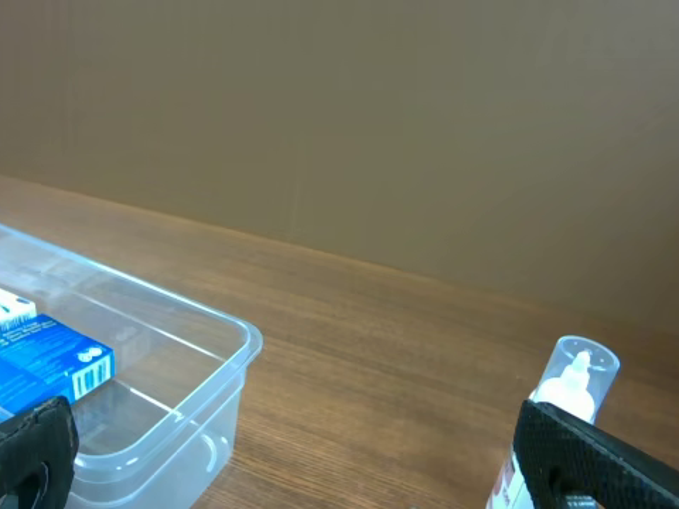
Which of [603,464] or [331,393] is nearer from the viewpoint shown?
[603,464]

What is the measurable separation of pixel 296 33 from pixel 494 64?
0.768 ft

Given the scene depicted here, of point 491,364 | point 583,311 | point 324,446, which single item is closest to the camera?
point 324,446

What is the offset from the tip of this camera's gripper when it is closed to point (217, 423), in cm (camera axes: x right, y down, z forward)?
(-6.8, 6.8, 17.9)

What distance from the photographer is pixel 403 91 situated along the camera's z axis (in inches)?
21.63

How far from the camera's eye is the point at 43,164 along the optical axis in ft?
2.386

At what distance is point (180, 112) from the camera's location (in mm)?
631

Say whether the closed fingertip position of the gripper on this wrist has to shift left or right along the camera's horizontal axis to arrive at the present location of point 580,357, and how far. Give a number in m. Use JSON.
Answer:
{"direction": "right", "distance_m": 0.134}

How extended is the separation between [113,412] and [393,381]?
233 millimetres

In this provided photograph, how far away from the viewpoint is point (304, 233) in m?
0.654

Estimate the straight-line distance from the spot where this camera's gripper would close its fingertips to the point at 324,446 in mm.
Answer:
263

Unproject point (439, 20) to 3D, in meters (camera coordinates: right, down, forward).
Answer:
(0.109, -0.259, 0.512)

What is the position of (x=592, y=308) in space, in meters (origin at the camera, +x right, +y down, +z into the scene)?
(0.315, 0.068, 0.595)

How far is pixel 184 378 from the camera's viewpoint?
35.8 cm

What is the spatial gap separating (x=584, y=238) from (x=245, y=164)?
0.443m

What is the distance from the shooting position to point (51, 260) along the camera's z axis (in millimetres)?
356

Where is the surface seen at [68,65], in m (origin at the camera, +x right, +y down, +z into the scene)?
(-0.401, -0.280, 0.647)

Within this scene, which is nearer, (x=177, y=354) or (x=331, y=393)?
(x=177, y=354)

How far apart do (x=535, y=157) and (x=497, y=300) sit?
179 millimetres

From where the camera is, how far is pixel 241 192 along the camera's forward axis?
65.4 cm

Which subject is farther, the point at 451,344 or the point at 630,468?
the point at 451,344

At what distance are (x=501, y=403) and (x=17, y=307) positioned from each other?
0.415 meters

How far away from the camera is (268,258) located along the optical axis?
608 millimetres

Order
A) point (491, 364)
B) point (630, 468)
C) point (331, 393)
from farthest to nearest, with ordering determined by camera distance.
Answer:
1. point (491, 364)
2. point (331, 393)
3. point (630, 468)

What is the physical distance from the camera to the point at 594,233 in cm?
56.0

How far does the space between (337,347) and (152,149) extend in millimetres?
429

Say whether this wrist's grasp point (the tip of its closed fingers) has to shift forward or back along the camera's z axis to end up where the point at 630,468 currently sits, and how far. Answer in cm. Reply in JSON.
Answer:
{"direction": "back", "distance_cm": 2.6}
